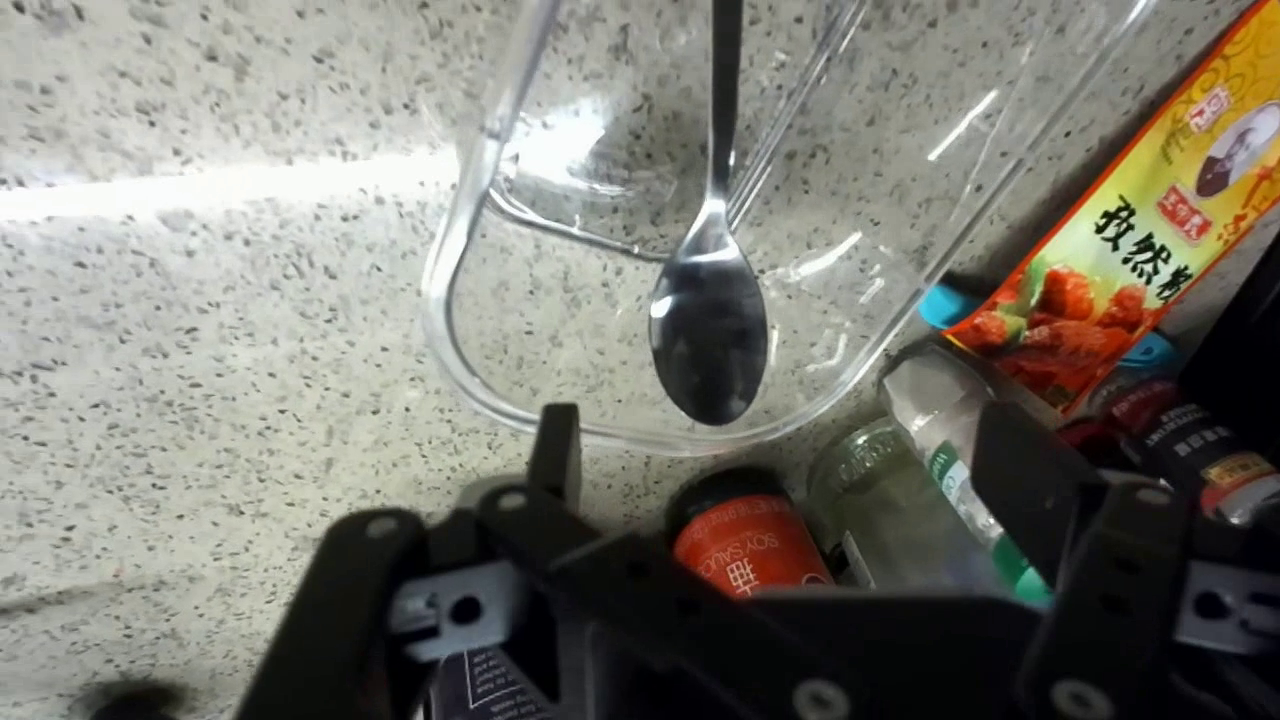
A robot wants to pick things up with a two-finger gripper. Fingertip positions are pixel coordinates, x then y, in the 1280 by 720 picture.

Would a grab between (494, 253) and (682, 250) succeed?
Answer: No

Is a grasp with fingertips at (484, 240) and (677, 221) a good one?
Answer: No

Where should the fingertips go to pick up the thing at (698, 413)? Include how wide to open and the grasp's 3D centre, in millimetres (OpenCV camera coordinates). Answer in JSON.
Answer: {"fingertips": [[604, 316], [778, 294]], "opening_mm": 58, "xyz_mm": [15, -18, 231]}

